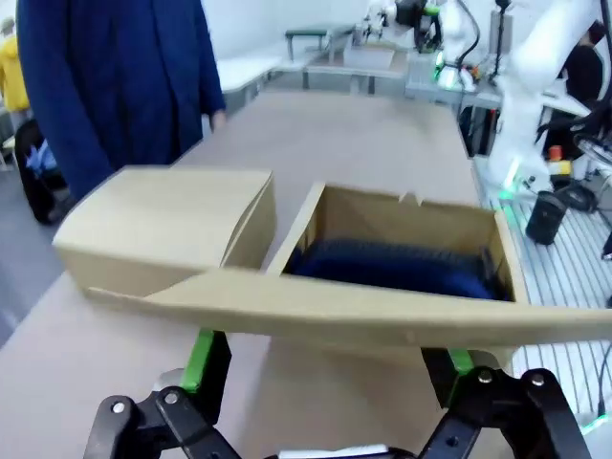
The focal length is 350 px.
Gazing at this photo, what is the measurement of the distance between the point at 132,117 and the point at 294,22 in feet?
9.898

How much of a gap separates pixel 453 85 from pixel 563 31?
1.419m

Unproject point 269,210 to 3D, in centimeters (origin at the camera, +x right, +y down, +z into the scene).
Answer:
(-4.8, -3.1, 44.7)

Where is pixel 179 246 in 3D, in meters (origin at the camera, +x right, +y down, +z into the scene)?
(-0.125, 0.011, 0.327)

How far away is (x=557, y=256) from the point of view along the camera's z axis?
2.078ft

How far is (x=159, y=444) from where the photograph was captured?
0.288ft

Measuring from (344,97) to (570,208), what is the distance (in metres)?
0.747

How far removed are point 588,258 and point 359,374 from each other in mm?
686

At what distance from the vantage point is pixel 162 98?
64.7 centimetres

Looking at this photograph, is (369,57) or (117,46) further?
(369,57)

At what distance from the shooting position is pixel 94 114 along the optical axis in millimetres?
547

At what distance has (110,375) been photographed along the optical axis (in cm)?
30.8

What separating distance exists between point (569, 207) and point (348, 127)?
0.662 m

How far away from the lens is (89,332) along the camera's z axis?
1.149 ft

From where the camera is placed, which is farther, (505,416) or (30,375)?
(30,375)

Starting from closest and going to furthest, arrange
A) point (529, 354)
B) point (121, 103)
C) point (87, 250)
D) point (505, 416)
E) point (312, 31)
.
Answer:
point (505, 416)
point (87, 250)
point (529, 354)
point (121, 103)
point (312, 31)

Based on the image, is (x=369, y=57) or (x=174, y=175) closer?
(x=174, y=175)

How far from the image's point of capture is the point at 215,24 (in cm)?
235.1

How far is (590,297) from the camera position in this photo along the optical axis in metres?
0.532

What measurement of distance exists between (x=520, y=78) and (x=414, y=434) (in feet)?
2.621

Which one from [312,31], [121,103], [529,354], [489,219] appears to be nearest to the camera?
[489,219]

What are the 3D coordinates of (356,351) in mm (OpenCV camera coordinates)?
(51, 118, 335)

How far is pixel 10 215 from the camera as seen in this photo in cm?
204.5
